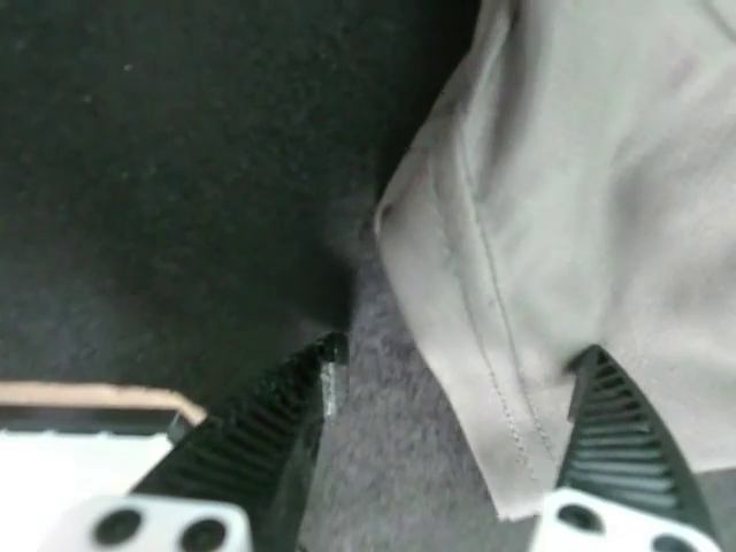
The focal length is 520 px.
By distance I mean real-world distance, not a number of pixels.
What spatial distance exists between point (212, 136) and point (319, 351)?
55 millimetres

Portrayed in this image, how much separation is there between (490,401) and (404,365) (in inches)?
0.96

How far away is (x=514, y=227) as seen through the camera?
0.397 feet

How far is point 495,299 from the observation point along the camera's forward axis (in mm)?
125

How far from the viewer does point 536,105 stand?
11.0cm

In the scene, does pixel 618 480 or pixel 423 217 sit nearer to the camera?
pixel 618 480

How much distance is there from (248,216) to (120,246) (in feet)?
0.11

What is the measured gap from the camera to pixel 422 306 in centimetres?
12.6

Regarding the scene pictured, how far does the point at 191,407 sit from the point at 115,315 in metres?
0.03

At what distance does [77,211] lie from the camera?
0.12m

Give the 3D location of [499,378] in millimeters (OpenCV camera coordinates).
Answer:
(35, 28, 134)

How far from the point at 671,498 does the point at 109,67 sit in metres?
0.13

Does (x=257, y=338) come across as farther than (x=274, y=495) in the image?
Yes

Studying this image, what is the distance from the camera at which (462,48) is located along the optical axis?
111 mm

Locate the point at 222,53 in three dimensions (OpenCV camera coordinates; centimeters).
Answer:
(-2.9, -4.5, 11.0)

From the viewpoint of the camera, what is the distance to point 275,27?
10.9 cm

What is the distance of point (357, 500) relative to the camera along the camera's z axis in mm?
164

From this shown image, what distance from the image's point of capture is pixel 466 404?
0.14 meters

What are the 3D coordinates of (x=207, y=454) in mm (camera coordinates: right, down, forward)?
(-26, 32, 89)

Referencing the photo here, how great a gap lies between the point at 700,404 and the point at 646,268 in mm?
41
